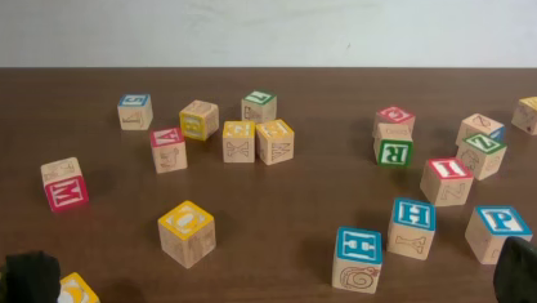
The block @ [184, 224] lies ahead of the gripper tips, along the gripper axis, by 0.167 m.
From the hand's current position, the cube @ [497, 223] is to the right.
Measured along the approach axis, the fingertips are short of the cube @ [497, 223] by 0.171 m.
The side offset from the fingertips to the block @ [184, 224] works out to 0.057 m left.
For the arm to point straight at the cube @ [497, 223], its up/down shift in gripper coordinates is 0.128 m down.
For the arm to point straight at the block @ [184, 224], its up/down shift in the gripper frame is 0.126 m down.
